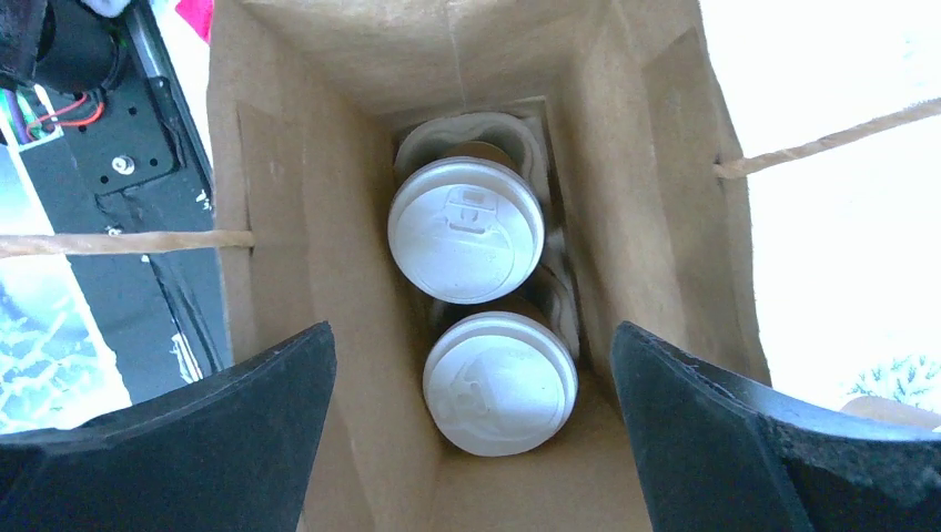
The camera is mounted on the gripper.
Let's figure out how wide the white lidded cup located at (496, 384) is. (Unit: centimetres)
8.3cm.
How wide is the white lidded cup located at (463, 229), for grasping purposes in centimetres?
8.4cm.
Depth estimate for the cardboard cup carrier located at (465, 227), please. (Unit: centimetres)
25.9cm.
